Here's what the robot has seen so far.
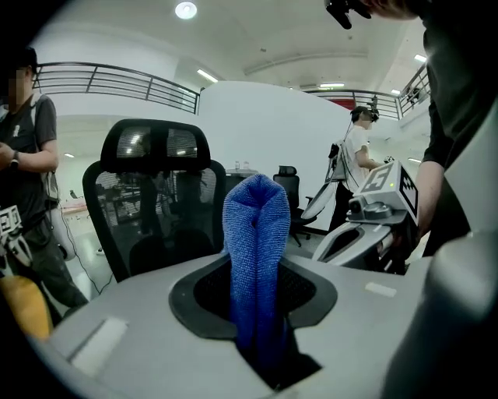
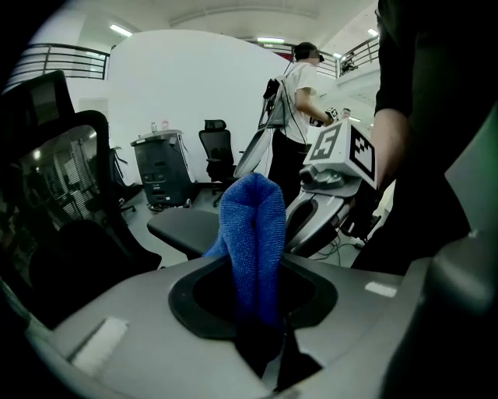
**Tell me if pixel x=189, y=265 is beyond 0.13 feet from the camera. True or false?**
True.

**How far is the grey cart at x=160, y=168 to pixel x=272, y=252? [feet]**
I'd say 5.1 feet.

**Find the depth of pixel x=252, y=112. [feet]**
Approximately 5.1 feet.

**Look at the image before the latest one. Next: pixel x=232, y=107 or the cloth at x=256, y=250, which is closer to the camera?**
The cloth at x=256, y=250 is nearer the lens.

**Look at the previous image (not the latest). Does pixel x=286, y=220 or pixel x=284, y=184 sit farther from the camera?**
Pixel x=284, y=184, it's more distant.

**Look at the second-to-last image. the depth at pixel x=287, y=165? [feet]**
That's 6.4 feet.

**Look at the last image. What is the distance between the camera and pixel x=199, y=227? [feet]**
Roughly 0.6 feet from the viewpoint.

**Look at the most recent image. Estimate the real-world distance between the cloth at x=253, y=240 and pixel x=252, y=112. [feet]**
About 6.4 feet.

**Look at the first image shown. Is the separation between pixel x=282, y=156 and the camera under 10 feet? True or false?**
True.

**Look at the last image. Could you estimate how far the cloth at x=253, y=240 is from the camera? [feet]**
It's about 0.3 feet away.

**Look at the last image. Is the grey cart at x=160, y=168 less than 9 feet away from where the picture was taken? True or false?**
True.

